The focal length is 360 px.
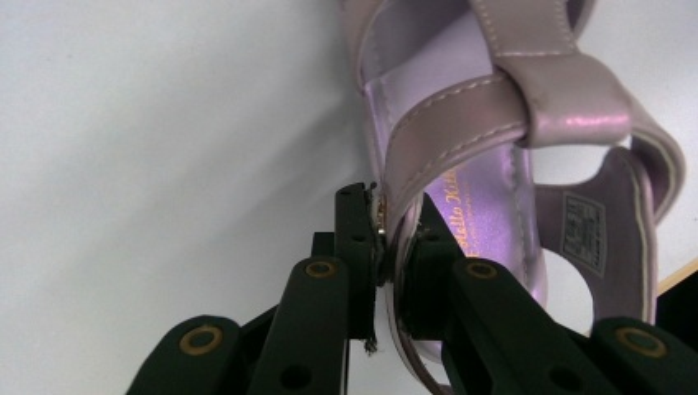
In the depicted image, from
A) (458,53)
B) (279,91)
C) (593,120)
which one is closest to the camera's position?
(593,120)

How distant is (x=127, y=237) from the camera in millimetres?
139

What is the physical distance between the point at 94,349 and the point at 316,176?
0.382 feet

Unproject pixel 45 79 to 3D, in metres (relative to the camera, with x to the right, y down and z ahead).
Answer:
(-0.112, -0.044, 0.131)

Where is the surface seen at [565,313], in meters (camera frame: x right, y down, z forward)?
(0.099, 0.053, 0.163)

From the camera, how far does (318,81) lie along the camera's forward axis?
0.130m

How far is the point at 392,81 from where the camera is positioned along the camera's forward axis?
11.3 centimetres

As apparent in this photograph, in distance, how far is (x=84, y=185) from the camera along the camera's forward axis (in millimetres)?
136

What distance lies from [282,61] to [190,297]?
3.86 inches

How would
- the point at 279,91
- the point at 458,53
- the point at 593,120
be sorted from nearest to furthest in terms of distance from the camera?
the point at 593,120
the point at 458,53
the point at 279,91

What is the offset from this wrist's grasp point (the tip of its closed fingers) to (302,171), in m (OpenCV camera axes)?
(-0.027, -0.017, 0.021)

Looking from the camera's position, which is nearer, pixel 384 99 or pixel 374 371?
pixel 384 99

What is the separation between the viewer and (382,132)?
0.113 m

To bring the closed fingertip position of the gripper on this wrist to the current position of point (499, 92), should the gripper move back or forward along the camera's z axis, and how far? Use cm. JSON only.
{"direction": "back", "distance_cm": 4.3}

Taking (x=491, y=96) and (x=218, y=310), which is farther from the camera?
(x=218, y=310)

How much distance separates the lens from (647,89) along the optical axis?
0.130 meters

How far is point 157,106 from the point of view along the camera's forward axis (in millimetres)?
132

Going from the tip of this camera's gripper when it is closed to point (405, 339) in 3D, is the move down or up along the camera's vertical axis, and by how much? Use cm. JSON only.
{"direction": "down", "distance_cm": 2.7}

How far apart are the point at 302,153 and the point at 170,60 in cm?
5.9

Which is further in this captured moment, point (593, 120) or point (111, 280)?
point (111, 280)

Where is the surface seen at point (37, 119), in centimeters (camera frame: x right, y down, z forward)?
(-11.7, -2.9, 13.3)

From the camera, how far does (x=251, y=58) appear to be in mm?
129

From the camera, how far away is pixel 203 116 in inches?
5.20

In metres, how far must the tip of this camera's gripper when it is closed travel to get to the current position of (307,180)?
0.036

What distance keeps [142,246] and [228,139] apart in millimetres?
55

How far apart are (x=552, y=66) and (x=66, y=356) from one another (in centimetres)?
19.6

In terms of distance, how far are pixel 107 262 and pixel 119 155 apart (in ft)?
0.141
